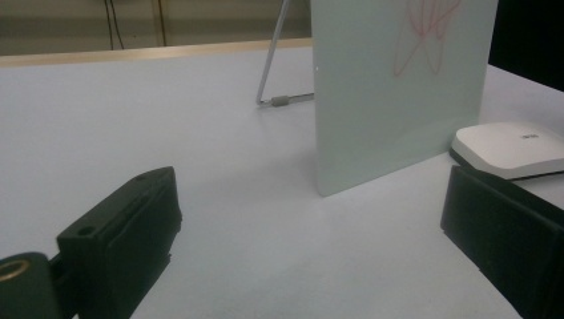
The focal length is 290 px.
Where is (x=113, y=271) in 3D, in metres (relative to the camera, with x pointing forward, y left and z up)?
(0.059, 0.035, -0.023)

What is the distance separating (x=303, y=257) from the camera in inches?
7.23

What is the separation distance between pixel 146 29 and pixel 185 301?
1448 mm

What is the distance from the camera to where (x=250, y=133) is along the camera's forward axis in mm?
293

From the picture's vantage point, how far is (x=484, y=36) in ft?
0.907

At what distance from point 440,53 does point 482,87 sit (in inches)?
3.41

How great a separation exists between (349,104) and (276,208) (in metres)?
0.094

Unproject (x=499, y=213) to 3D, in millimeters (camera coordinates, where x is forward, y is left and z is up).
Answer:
(69, -53, -13)

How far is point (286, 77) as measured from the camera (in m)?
0.434

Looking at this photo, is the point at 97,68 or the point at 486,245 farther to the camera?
the point at 97,68

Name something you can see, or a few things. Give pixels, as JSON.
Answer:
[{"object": "wire stand", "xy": [281, 101]}]

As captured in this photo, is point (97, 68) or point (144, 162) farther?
point (97, 68)

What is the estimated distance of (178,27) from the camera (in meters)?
1.387

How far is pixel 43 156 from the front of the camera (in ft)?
0.769

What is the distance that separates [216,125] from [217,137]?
24mm

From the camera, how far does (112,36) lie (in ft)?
4.065

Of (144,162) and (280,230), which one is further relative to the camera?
(144,162)

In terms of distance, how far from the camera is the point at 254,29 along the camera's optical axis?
1617 mm
